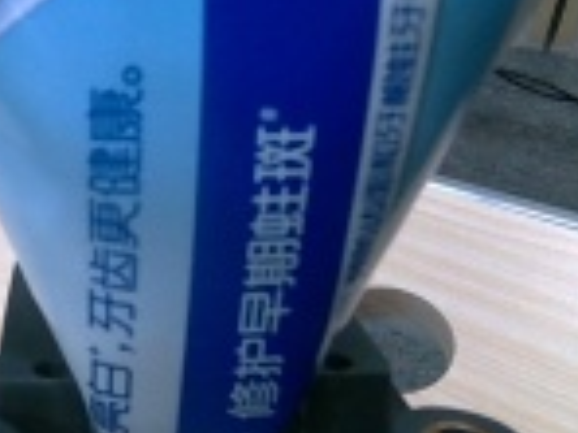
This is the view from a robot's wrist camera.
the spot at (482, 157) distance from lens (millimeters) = 1332
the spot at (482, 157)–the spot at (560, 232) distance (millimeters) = 972
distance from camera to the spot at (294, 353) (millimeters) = 70
